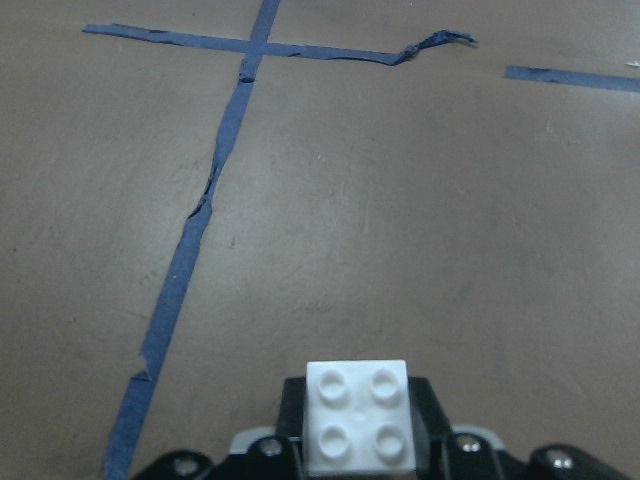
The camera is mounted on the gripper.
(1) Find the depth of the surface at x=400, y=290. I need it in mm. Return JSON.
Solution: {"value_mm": 186}
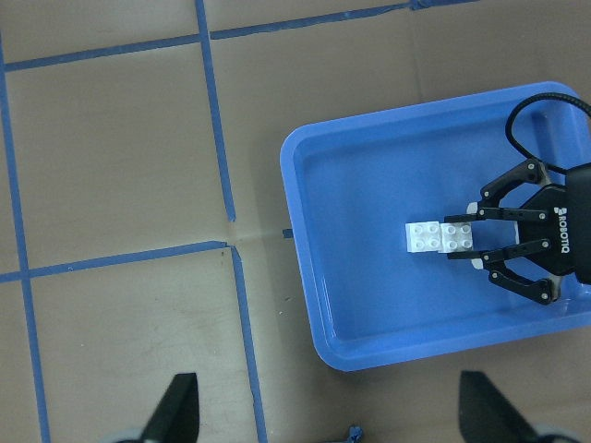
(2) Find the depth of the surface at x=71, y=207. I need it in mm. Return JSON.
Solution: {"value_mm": 489}
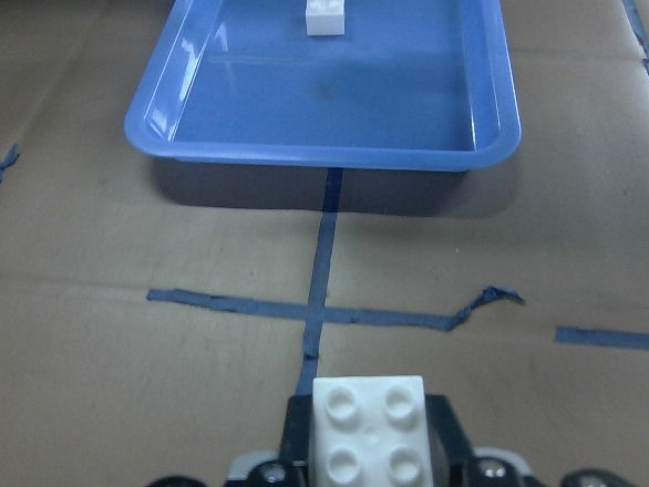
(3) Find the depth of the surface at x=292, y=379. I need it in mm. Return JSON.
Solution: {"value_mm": 278}
